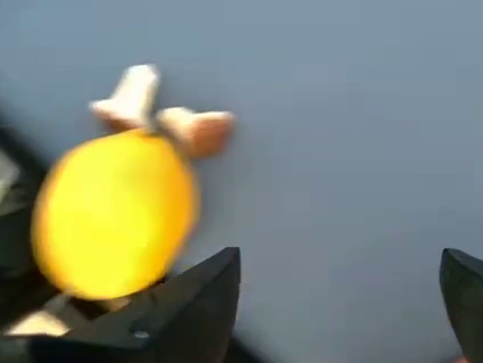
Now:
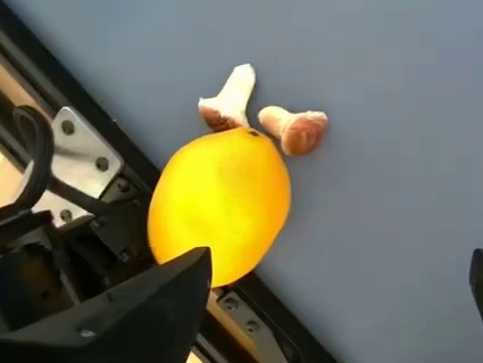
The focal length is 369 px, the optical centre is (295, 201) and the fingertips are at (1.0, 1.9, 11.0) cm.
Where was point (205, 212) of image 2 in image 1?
[97, 218]
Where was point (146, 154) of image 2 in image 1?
[38, 160]
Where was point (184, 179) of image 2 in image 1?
[72, 184]
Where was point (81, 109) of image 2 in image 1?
out of view
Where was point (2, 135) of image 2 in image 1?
out of view
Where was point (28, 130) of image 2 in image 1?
out of view
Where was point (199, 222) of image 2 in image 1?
[91, 229]
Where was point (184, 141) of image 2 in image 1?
[73, 145]
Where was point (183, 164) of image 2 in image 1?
[71, 169]
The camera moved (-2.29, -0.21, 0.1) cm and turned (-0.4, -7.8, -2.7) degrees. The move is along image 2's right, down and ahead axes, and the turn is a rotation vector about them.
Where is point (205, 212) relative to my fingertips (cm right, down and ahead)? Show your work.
Match in image 1: (97, 218)
Lens distortion: small
With the camera's turn undone = (97, 218) rotated by (0.4, 7.8, 2.7) degrees = (157, 207)
Disparity in x = 157 - 205 = -48 px
Pixels from centre = 157 - 295 = -138 px
Depth = (focal length * move right - pixels from centre * move ahead) / disparity = (369 * (-2.29) - (-138) * 0.1) / (-48) = (-845.01 - (-13.8)) / (-48) = -831.21 / (-48) = 17.3 cm
Right of the camera = (x - centre x) * depth / focal length = (205 - 295) * 17.3 / 369 = -4.2 cm
Down from the camera = (y - centre y) * depth / focal length = (212 - 201) * 17.3 / 369 = 0.5 cm
From the fingertips = (right, down, depth) - fingertips = (-4.2, 0.5, 17.3) - (1.0, 1.9, 11.0) = (-5.2, -1.4, 6.3) cm
Is that point where the fingertips would close? no
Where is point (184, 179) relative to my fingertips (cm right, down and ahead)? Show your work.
Match in image 1: (72, 184)
Lens distortion: small
With the camera's turn undone = (72, 184) rotated by (0.4, 7.8, 2.7) degrees = (137, 174)
Disparity in x = 137 - 184 = -47 px
Pixels from centre = 137 - 295 = -158 px
Depth = (focal length * move right - pixels from centre * move ahead) / disparity = (369 * (-2.29) - (-158) * 0.1) / (-47) = (-845.01 - (-15.8)) / (-47) = -829.21 / (-47) = 17.6 cm
Right of the camera = (x - centre x) * depth / focal length = (184 - 295) * 17.6 / 369 = -5.3 cm
Down from the camera = (y - centre y) * depth / focal length = (179 - 201) * 17.6 / 369 = -1.0 cm
From the fingertips = (right, down, depth) - fingertips = (-5.3, -1.0, 17.6) - (1.0, 1.9, 11.0) = (-6.3, -2.9, 6.6) cm
Is that point where the fingertips would close? no
